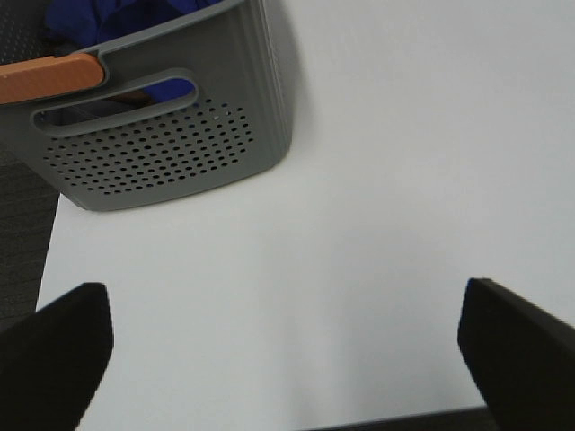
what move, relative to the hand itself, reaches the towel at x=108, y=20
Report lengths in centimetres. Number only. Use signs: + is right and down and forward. [-17.4, -7.8, +38.6]
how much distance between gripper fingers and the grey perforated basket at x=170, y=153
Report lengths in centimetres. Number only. 28.3
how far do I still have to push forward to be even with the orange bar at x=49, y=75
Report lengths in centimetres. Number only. 19.0
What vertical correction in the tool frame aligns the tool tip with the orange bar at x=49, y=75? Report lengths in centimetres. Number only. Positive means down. -4.3
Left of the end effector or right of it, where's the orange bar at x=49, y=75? left
